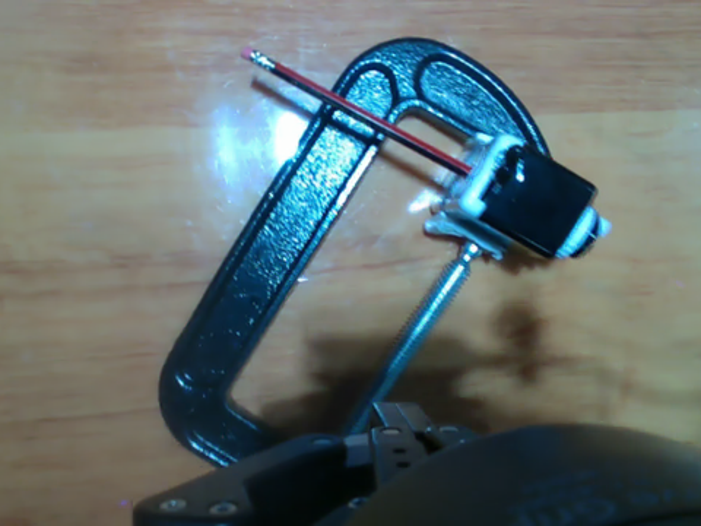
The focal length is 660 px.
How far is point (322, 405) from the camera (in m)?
0.429
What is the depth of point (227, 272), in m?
0.416
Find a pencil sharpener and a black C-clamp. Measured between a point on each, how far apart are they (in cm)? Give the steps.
Pencil sharpener: pixel (517, 205), depth: about 33.6 cm
Black C-clamp: pixel (414, 75), depth: about 39.9 cm
Difference in the image plane: about 9.3 cm
Depth difference = 39.9 - 33.6 = 6.3 cm
Straight-line distance = sqrt(difference in the image plane^2 + depth difference^2) = sqrt(9.3^2 + 6.3^2) = 11.2 cm
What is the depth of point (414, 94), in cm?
39.9
